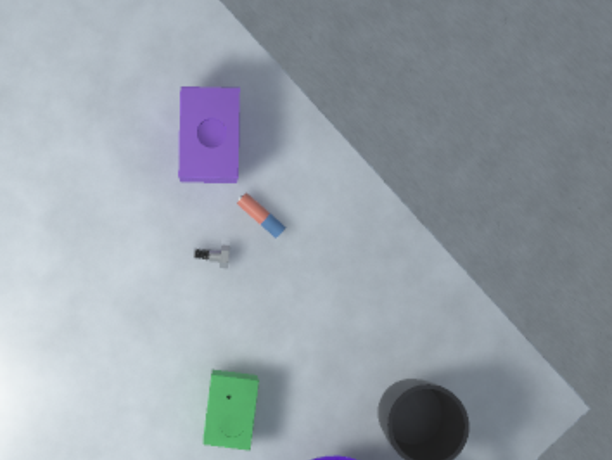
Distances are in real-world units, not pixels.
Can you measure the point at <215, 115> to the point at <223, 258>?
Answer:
About 132 mm
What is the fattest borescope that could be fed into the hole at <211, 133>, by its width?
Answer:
About 27 mm
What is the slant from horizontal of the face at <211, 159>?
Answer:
About 0°
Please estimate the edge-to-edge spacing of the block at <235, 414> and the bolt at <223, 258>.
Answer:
About 94 mm
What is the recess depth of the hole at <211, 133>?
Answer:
About 7 mm
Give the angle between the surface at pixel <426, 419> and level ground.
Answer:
About 0°
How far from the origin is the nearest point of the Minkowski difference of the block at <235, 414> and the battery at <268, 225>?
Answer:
About 127 mm
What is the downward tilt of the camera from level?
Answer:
About 84°
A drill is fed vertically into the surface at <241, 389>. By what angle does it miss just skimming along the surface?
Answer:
About 89°
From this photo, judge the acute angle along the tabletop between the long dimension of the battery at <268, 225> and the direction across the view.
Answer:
About 41°
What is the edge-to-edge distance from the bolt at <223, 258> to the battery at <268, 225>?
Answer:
About 34 mm
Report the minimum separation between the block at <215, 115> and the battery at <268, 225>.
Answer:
About 12 mm
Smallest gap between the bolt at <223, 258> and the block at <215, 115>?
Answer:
About 58 mm
